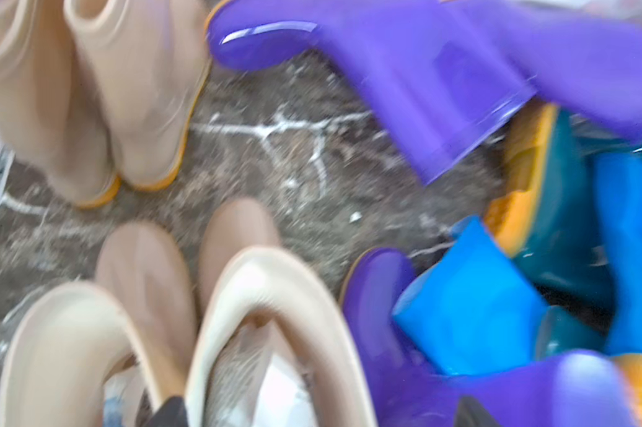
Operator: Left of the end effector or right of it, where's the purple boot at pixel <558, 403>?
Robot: right
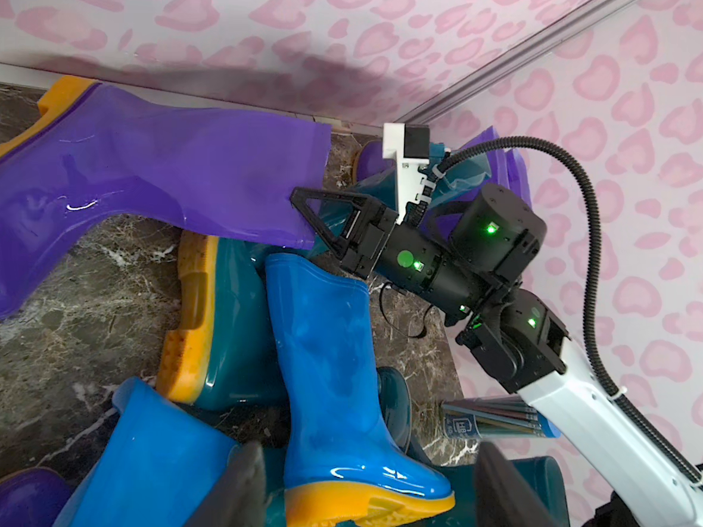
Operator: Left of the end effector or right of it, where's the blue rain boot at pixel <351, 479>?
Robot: left
